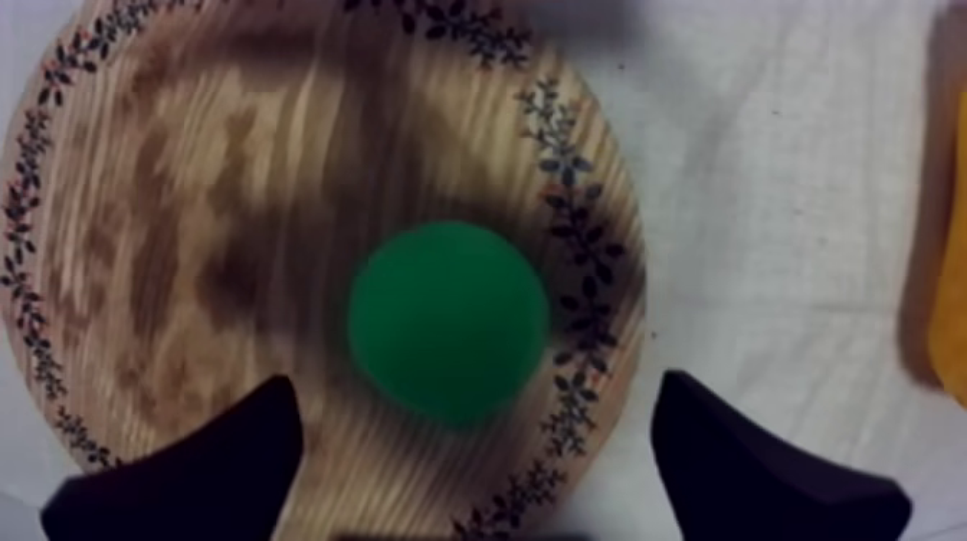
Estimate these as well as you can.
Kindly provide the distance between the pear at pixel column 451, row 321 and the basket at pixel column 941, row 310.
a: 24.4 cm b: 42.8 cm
a
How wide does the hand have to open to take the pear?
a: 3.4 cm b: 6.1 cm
b
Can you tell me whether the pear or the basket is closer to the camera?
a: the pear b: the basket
a
